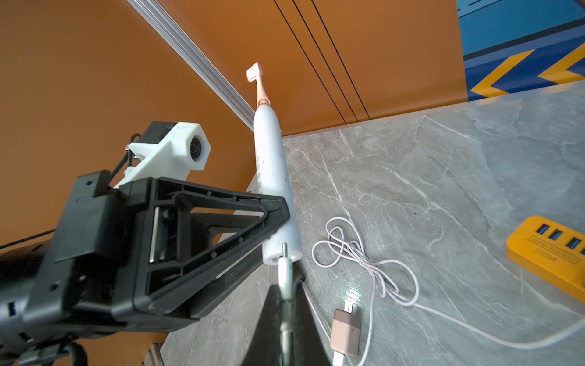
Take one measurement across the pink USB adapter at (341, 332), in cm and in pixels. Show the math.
Physical size ≈ 4.0 cm
Opposite edges: (331, 331), (359, 334)
Size in pixels = √((359 - 331)² + (334 - 331)²) = 28 px
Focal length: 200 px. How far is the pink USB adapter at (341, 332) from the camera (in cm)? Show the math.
Depth = focal length × physical size / size in pixels = 200 × 4.0 / 28 = 28.6 cm
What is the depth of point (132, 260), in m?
0.095
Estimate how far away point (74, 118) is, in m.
0.481
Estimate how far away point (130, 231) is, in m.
0.104
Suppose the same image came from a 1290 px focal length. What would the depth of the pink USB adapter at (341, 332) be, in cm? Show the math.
Depth = focal length × physical size / size in pixels = 1290 × 4.0 / 28 = 184.3 cm
